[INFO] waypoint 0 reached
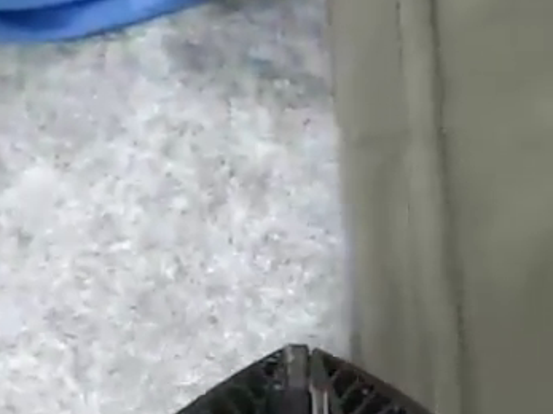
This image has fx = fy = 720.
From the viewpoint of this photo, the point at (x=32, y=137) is 5.6 inches away.
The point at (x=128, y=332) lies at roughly 5.4 inches from the camera.
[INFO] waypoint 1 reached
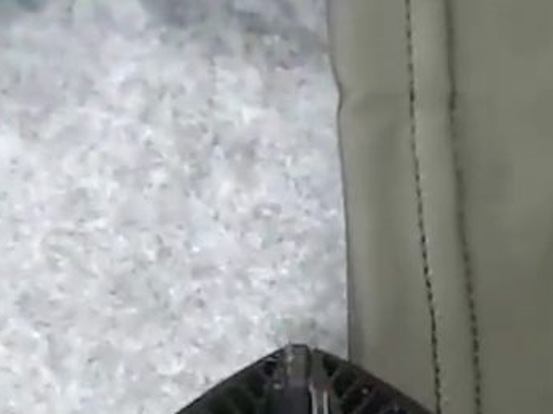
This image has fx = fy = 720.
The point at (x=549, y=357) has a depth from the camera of 4.5 inches.
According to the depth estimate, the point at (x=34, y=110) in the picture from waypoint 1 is 5.0 inches from the camera.
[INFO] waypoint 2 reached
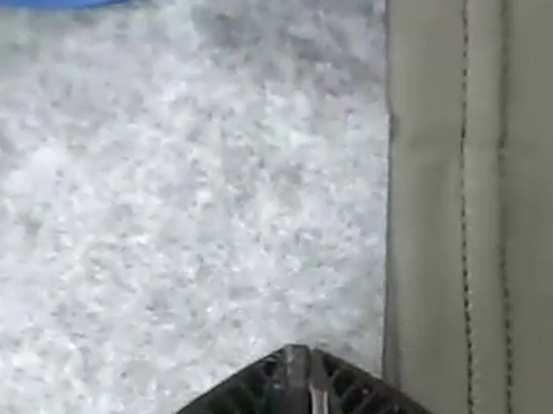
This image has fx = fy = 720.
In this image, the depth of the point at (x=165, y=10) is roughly 5.0 inches.
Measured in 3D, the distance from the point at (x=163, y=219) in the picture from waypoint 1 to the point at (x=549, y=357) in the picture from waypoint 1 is 2.7 inches.
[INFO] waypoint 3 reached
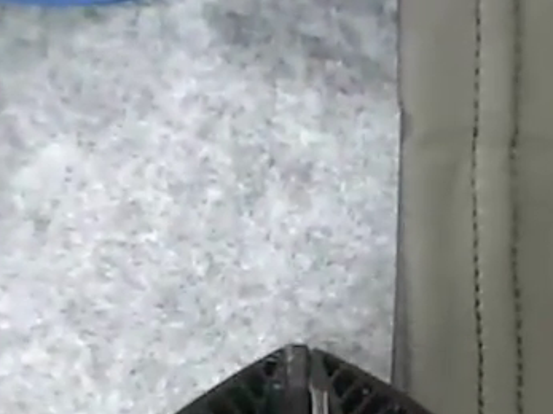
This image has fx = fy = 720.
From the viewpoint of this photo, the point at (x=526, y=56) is 4.6 inches away.
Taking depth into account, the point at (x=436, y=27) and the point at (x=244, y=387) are 2.6 inches apart.
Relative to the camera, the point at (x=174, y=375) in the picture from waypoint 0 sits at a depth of 5.4 inches.
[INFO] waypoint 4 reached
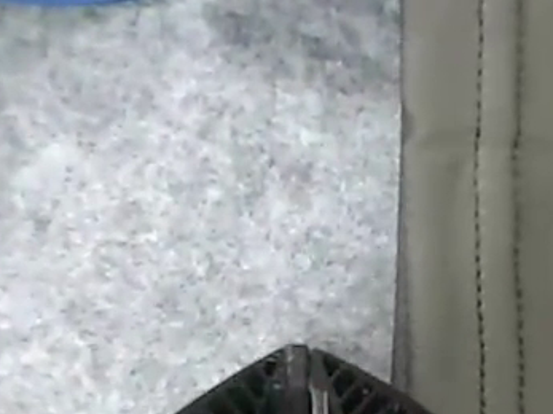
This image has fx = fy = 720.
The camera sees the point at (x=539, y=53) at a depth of 4.6 inches.
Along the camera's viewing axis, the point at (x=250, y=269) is 4.9 inches out.
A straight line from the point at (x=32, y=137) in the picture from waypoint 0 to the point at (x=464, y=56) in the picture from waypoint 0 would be 3.2 inches long.
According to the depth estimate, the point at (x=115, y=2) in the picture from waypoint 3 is 5.0 inches from the camera.
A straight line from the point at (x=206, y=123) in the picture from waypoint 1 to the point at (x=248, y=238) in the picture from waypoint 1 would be 0.8 inches long.
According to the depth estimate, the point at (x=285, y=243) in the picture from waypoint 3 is 4.9 inches from the camera.
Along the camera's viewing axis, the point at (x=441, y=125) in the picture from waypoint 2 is 4.6 inches out.
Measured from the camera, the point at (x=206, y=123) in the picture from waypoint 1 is 4.9 inches away.
